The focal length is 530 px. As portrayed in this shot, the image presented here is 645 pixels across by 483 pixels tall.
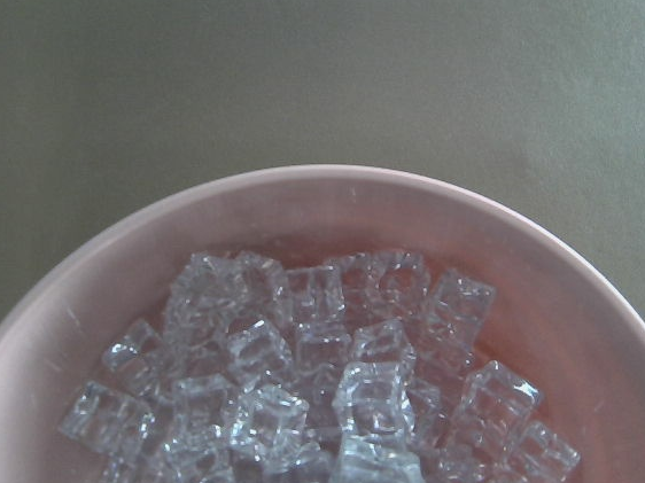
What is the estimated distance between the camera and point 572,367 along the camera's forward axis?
0.171 meters

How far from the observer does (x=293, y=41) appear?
236mm

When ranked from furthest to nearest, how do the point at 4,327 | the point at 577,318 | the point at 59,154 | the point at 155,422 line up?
the point at 59,154 → the point at 155,422 → the point at 577,318 → the point at 4,327

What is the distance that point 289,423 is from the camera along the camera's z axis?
0.583 ft

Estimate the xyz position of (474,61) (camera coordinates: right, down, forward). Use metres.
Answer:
(0.069, -0.082, 0.240)

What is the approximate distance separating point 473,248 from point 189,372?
10.5 cm

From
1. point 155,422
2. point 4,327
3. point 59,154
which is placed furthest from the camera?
point 59,154

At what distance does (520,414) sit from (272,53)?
17.9 centimetres

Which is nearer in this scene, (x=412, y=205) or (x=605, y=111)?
(x=412, y=205)

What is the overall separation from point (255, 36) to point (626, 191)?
182 millimetres

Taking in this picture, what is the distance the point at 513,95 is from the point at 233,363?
0.170m

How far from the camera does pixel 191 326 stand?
0.183m

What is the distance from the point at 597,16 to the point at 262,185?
201mm

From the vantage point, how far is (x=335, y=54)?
237mm

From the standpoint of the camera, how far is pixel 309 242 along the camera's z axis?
0.181 meters

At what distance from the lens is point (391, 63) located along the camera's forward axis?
23.8cm

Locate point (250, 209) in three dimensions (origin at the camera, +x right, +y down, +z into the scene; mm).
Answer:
(-20, -9, 149)

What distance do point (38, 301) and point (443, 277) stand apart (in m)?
0.125

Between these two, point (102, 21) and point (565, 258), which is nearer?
point (565, 258)

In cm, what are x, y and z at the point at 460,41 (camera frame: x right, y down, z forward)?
(6.3, -9.1, 24.0)

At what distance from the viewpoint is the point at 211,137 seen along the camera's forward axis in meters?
0.233

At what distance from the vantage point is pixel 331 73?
0.777 feet
